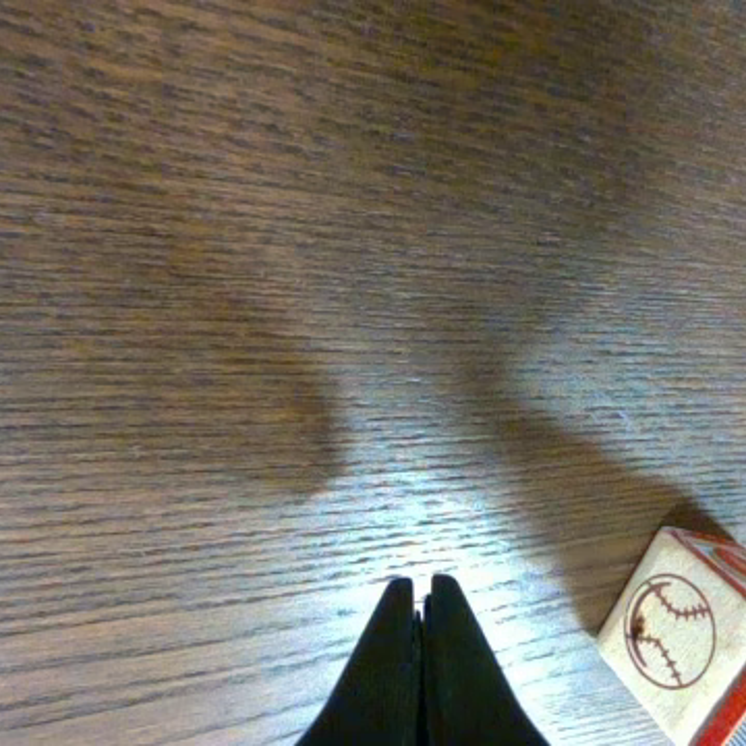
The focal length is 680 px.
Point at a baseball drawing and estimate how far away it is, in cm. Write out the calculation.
Location: (668, 612)
Edges: (669, 575), (669, 689)
Span in the image = 689 − 575 = 114 px
Real span ≈ 2.1 cm
Depth = focal length × real span / span in the image = 680 × 2.1 / 114 = 12.5 cm
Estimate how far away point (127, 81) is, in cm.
7.6
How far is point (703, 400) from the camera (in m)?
0.130
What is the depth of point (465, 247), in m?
0.100
